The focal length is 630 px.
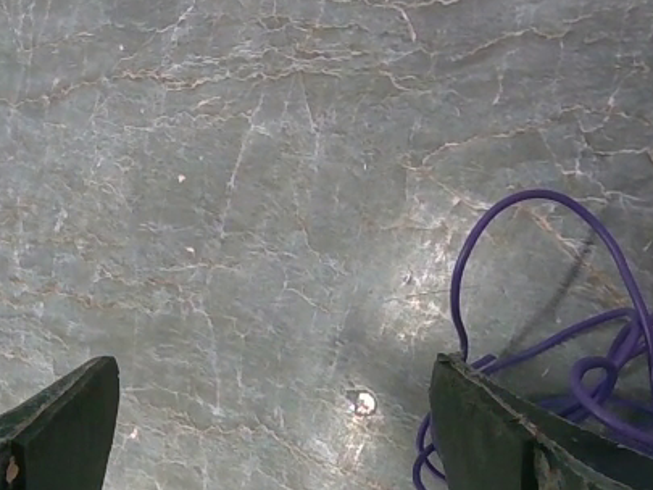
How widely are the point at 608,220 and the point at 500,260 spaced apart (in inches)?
1.07

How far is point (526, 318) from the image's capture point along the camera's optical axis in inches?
6.47

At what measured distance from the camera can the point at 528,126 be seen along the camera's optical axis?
0.169 meters

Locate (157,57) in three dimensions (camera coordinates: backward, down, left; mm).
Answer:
(-235, -69, 63)

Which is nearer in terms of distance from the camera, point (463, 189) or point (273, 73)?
point (463, 189)

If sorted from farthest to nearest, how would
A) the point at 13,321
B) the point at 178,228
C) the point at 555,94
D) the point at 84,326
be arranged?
the point at 13,321, the point at 84,326, the point at 178,228, the point at 555,94

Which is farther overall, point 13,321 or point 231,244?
point 13,321

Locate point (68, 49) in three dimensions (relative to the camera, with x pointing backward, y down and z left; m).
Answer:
(-0.261, -0.081, 0.107)

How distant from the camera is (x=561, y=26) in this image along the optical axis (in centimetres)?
16.7

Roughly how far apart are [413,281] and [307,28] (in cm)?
8.7

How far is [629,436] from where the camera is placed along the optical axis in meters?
0.142

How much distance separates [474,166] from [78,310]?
0.539ft

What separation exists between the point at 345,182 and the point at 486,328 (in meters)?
0.060

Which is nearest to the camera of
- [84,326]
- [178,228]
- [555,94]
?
[555,94]

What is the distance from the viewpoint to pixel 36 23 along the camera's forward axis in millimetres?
273

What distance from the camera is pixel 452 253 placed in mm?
175

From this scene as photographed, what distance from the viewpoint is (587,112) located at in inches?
6.38

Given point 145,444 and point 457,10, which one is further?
point 145,444

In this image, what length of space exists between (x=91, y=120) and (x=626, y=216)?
0.642ft

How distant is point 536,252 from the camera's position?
0.541 ft

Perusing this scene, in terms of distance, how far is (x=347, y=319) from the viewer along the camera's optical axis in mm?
189

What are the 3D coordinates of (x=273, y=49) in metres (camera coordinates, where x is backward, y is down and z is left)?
(-0.210, -0.063, 0.018)

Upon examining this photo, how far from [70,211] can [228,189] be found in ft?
0.267
